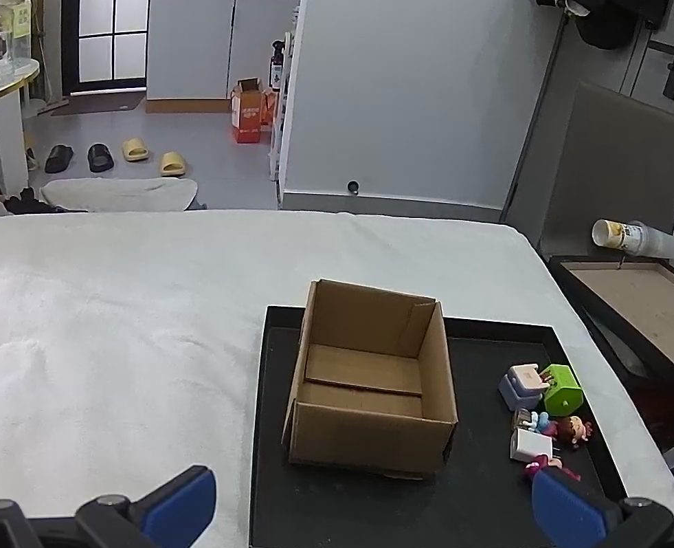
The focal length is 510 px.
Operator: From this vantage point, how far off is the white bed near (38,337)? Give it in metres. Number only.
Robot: 0.604
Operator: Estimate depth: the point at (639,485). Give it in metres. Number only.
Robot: 0.494
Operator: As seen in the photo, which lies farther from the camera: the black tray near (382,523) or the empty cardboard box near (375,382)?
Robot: empty cardboard box
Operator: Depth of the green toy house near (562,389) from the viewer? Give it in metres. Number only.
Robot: 0.565
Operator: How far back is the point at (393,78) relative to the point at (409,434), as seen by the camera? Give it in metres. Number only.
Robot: 1.271
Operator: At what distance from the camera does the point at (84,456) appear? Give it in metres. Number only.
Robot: 0.459
